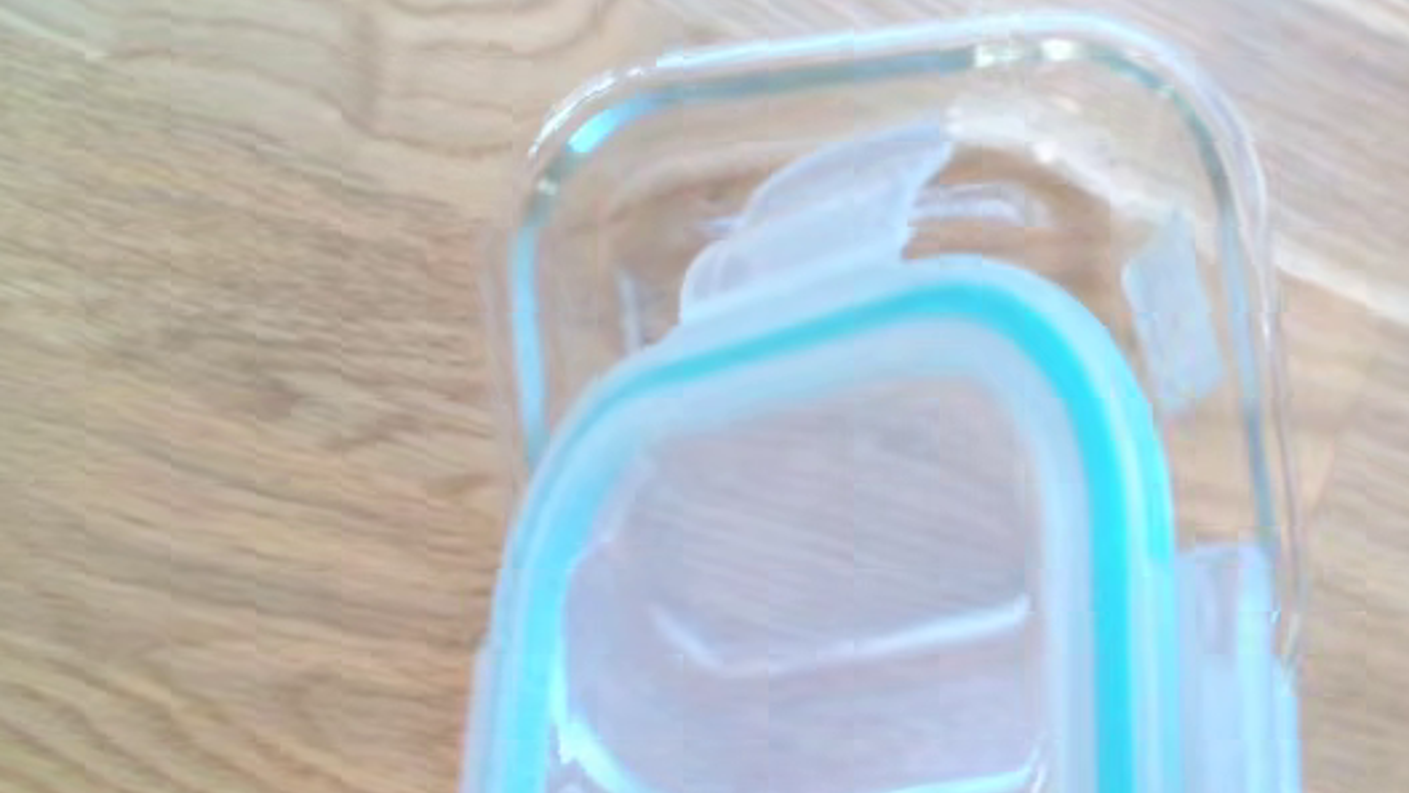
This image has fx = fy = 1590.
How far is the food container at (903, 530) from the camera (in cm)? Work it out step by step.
Physical size ≈ 15.2 cm
Edge pixels: (505, 420), (1282, 420)
Size in the image = 1282 − 505 = 777 px
Distance = focal length × physical size / size in the image = 1590 × 15.2 / 777 = 31.1 cm
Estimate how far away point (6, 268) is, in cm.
29.8
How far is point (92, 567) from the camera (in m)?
0.298
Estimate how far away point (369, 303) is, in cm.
30.4
